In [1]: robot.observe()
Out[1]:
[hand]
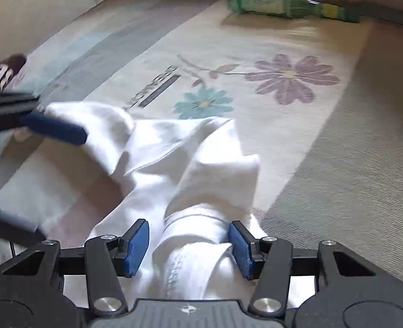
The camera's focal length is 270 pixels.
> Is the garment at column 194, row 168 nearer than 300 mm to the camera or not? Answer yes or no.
Yes.
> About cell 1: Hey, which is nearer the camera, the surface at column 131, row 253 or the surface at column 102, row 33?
surface at column 131, row 253
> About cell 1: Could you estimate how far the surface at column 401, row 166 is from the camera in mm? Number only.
182
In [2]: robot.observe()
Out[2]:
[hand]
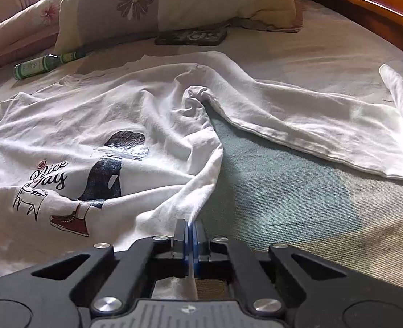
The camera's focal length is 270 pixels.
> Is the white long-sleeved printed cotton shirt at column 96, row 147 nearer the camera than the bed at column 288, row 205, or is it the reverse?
bed
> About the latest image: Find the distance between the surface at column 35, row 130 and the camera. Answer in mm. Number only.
373
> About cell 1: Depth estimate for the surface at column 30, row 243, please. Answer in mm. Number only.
117
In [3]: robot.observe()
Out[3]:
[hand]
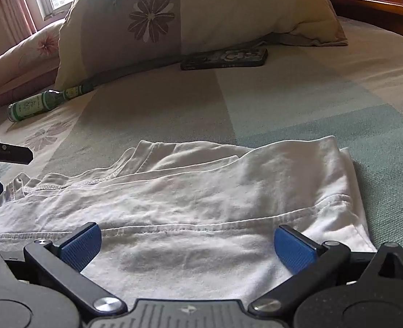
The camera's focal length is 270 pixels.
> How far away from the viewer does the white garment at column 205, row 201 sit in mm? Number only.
186
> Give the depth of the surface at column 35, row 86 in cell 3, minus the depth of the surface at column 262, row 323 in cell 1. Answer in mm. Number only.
765
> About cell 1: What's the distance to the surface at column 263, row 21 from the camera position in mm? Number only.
414
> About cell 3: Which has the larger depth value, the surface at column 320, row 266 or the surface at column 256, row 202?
surface at column 256, row 202
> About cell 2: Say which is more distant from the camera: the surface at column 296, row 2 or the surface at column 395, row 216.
surface at column 296, row 2
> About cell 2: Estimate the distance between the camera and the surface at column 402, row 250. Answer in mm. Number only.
155
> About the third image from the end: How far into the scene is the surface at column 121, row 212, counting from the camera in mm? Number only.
180
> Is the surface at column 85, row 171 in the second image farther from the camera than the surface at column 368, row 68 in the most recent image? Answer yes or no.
No.
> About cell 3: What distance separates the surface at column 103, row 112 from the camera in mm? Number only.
418
